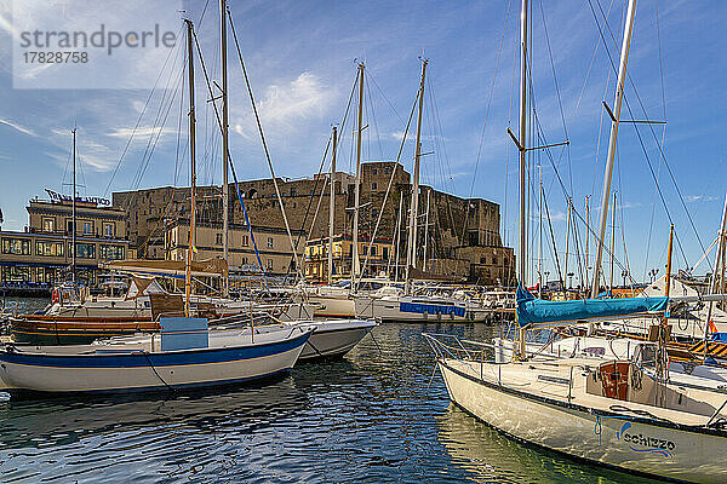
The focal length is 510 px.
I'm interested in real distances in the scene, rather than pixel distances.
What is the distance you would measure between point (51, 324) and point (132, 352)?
31.0 ft

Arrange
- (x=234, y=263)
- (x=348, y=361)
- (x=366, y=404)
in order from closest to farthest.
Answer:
(x=366, y=404)
(x=348, y=361)
(x=234, y=263)

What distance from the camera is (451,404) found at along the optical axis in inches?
454

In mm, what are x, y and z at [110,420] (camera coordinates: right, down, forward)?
(-4948, 3500, 9984)

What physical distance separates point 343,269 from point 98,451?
45.8 m

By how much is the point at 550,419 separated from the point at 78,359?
9.88 meters

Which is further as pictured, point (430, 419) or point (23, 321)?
point (23, 321)

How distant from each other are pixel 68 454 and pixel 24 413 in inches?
118

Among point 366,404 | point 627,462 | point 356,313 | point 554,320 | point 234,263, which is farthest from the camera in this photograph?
point 234,263

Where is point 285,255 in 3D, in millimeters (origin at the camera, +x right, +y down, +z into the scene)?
(-9074, 1618, 59188)

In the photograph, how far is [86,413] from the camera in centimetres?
1041

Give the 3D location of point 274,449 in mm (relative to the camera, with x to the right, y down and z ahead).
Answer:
(-1514, 3532, 8664)

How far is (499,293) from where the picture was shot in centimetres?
4619

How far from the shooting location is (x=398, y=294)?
34.5 meters

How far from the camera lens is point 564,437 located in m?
8.09

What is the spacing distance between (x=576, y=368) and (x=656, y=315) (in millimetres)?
1735

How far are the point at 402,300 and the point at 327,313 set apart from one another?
6.40 metres

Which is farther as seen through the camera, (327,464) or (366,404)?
(366,404)

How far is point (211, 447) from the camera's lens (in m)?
8.72

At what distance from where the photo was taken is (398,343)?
22172mm

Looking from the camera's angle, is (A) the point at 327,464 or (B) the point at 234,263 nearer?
(A) the point at 327,464

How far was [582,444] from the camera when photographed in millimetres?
7871

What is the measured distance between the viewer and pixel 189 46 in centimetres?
2158
